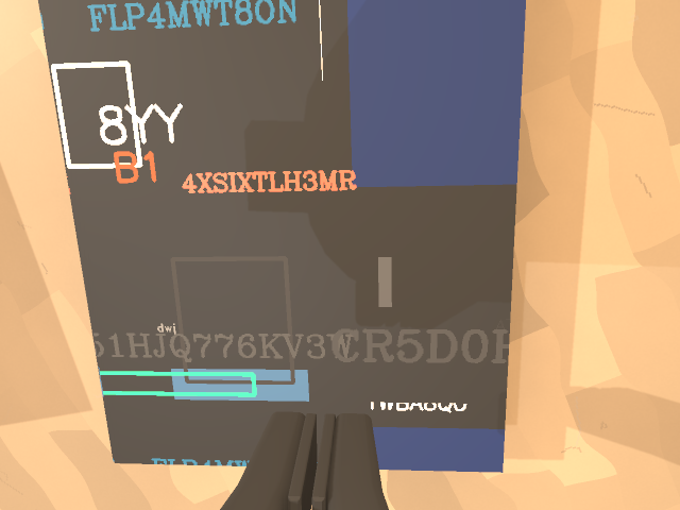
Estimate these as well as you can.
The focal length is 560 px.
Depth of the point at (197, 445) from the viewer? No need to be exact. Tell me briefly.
Maybe 178 mm.

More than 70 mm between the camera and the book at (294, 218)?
Yep

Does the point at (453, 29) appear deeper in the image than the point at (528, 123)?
Nope

